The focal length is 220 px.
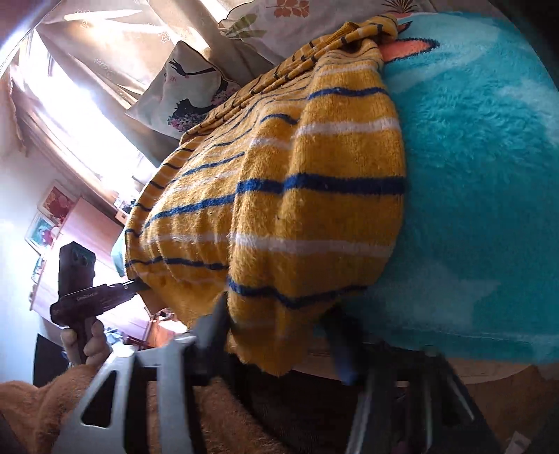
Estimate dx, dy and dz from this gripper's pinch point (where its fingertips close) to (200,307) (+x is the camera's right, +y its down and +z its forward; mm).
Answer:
(-60, 16, 25)

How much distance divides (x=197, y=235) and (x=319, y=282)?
82mm

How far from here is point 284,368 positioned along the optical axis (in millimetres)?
92

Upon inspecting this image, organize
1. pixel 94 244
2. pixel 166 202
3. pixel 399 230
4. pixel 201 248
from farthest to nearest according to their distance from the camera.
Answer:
pixel 94 244 → pixel 166 202 → pixel 201 248 → pixel 399 230

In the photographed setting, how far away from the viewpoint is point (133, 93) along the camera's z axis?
0.556 m

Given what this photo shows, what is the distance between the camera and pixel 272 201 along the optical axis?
0.072 metres

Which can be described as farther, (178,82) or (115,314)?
(115,314)

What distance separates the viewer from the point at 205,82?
45.4cm

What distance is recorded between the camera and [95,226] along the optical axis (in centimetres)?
140.8

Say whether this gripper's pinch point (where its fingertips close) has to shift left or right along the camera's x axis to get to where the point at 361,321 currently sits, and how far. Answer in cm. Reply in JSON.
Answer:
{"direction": "right", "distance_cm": 3.6}

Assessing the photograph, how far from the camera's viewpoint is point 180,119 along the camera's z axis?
56.3 centimetres

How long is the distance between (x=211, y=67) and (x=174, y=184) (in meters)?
0.505

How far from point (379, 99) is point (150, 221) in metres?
0.205

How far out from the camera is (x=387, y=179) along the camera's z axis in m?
0.057

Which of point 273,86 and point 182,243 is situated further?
point 273,86

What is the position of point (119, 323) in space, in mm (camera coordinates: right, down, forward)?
(-1415, 759, 1448)

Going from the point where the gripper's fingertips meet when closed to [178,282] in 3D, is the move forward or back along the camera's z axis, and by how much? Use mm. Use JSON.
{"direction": "forward", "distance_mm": 55}

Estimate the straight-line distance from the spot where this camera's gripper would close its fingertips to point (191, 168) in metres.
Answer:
0.128

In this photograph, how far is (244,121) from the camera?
0.187 m

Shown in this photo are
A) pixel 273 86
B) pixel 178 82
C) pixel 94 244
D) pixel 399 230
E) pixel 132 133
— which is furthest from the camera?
pixel 94 244

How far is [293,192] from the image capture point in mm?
65

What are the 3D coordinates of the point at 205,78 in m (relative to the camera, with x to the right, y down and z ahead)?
(-0.196, -0.444, 0.444)

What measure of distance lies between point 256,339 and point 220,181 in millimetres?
88

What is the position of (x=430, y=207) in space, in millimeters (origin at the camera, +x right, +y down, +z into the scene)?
(47, -10, 53)

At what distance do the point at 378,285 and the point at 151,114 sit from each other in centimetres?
78.1
